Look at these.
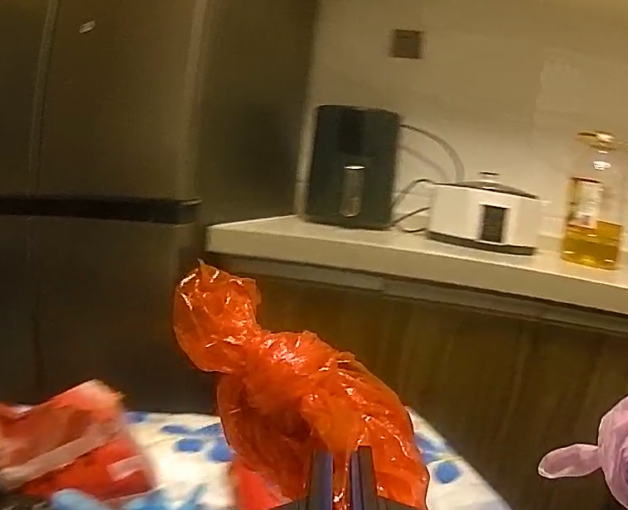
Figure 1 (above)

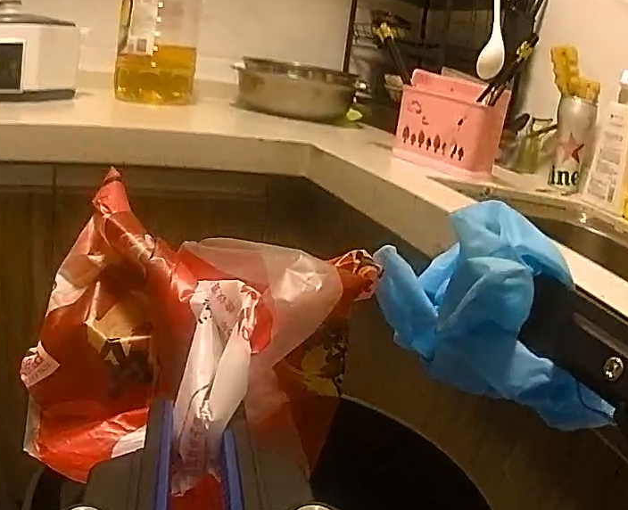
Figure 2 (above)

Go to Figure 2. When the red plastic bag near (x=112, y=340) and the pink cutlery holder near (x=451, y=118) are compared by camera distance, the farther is the pink cutlery holder.
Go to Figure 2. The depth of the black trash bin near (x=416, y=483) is 12 inches.
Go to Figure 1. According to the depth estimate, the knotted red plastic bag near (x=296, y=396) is 6 inches from the camera.
